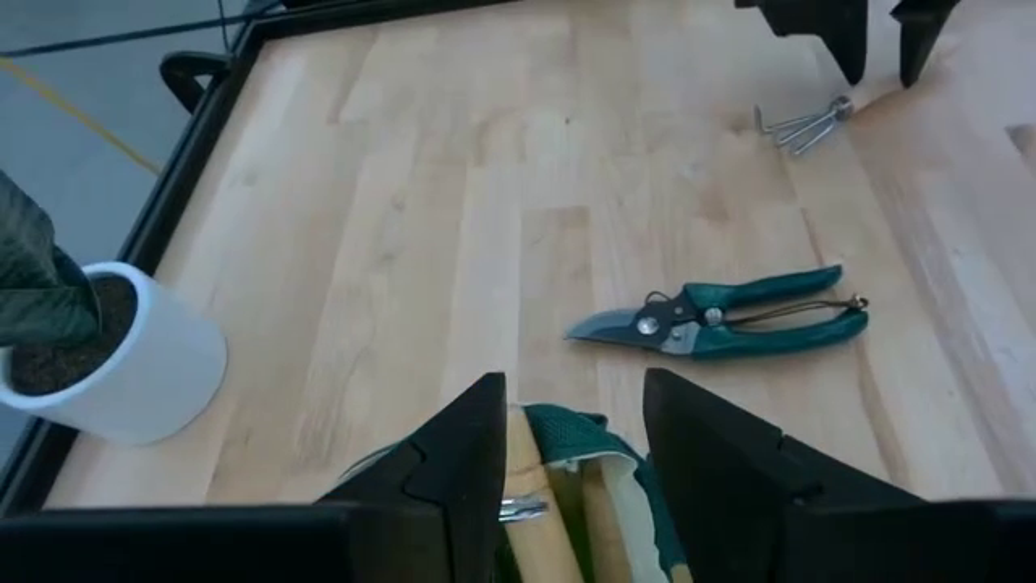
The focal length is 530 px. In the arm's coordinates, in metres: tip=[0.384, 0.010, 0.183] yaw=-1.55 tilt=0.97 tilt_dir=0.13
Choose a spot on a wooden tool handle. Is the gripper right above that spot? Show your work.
Wooden tool handle: pixel (541, 544)
Spot straight below the gripper: (585, 461)
Offset right in the image ≈ -0.014 m
Offset up in the image ≈ -0.021 m
Image right, in the arm's axes = (cos(yaw), sin(yaw)) = (cos(-1.55), sin(-1.55)) = (0.021, -1.000)
Image up, in the arm's axes = (-sin(yaw), cos(yaw)) = (1.000, 0.021)
Move = offset right × image right + offset up × image up = -0.014 × (0.021, -1.000) + (-0.021) × (1.000, 0.021) = (-0.021, 0.014) m
Goal = tip + move = (0.384, 0.010) + (-0.021, 0.014) = (0.363, 0.024) m
Length of the move = √((-0.021)² + 0.014²) = 0.025 m
Lined up (within 0.02 m)? 0.025 ≥ 0.02, so no
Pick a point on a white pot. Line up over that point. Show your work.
White pot: pixel (149, 389)
Spot straight below the gripper: (585, 461)
Offset right in the image ≈ -0.254 m
Offset up in the image ≈ 0.082 m
Image right, in the arm's axes = (cos(yaw), sin(yaw)) = (cos(-1.55), sin(-1.55)) = (0.021, -1.000)
Image up, in the arm's axes = (-sin(yaw), cos(yaw)) = (1.000, 0.021)
Move = offset right × image right + offset up × image up = -0.254 × (0.021, -1.000) + 0.082 × (1.000, 0.021) = (0.077, 0.256) m
Goal = tip + move = (0.384, 0.010) + (0.077, 0.256) = (0.461, 0.266) m
Length of the move = √(0.077² + 0.256²) = 0.267 m
Lined up before the move (within 0.02 m)? 0.267 ≥ 0.02, so no
